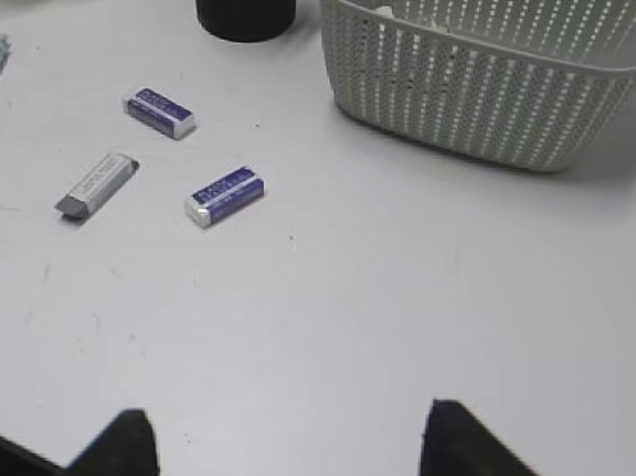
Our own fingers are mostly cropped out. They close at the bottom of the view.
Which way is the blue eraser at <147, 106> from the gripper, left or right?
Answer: left
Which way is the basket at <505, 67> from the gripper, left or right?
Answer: right
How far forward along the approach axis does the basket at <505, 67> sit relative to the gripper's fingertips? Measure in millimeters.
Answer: 335
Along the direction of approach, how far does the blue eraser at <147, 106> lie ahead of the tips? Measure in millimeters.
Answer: 411
